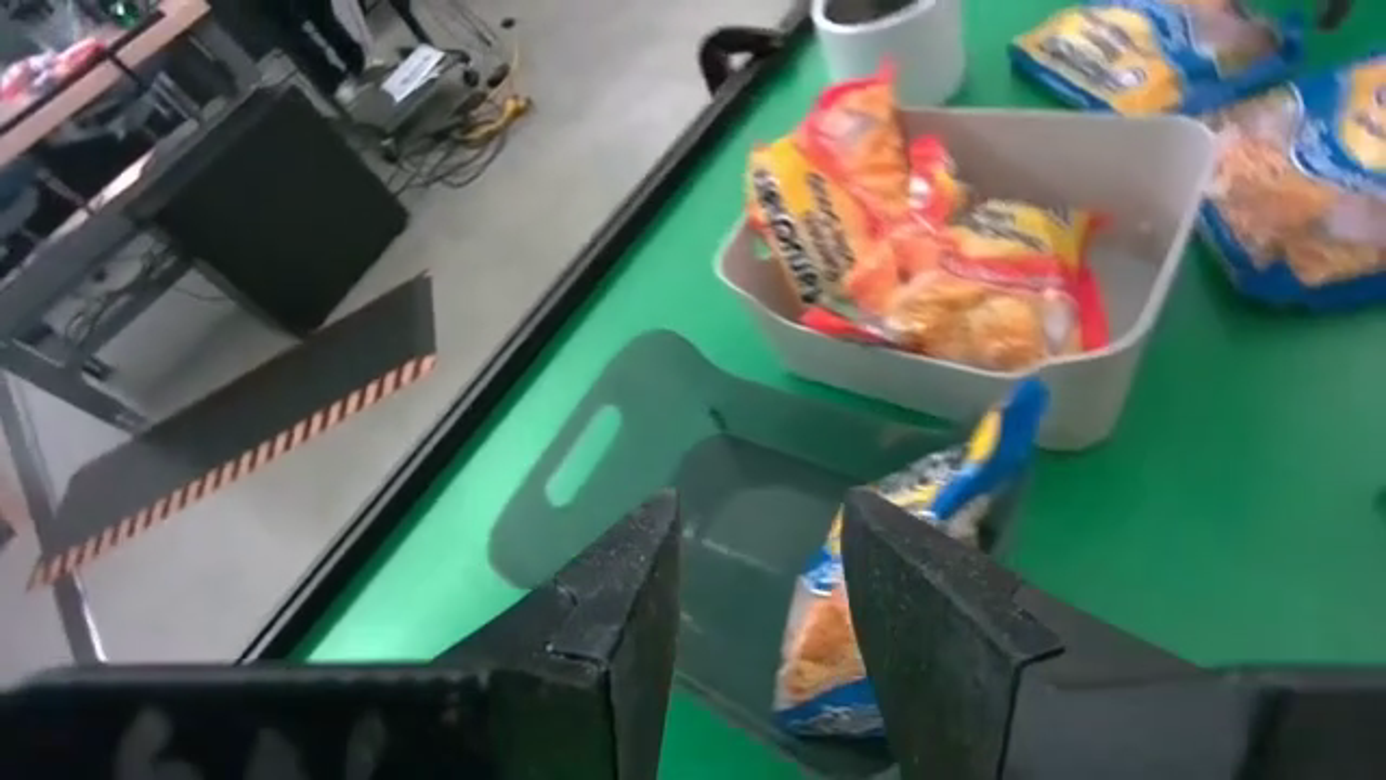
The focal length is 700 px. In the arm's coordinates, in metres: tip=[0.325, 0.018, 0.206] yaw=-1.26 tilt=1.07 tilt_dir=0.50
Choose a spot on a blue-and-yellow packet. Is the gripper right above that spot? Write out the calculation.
Blue-and-yellow packet: at (826, 646)
Where the gripper would land: below the picture
Error right in the picture ≈ -0.018 m
Error up in the picture ≈ 0.037 m
Picture right, in the arm's axes = (cos(yaw), sin(yaw)) = (cos(-1.26), sin(-1.26)) = (0.306, -0.952)
Picture up, in the arm's axes = (-sin(yaw), cos(yaw)) = (0.952, 0.306)
Move = error right × picture right + error up × picture up = -0.018 × (0.306, -0.952) + 0.037 × (0.952, 0.306) = (0.030, 0.028) m
Goal = tip + move = (0.325, 0.018) + (0.030, 0.028) = (0.355, 0.046) m
Distance to move = √(0.030² + 0.028²) = 0.041 m
Lined up (within 0.02 m)? 0.041 ≥ 0.02, so no
